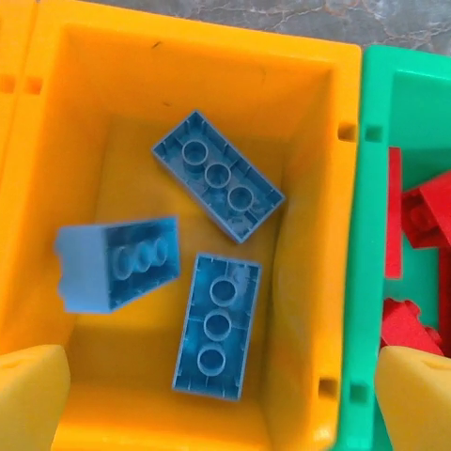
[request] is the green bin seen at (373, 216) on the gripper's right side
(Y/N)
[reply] Y
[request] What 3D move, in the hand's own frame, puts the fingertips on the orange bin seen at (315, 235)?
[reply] Right 34 millimetres; up 11 millimetres; forward 50 millimetres
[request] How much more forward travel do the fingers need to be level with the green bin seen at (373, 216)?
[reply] 49 millimetres
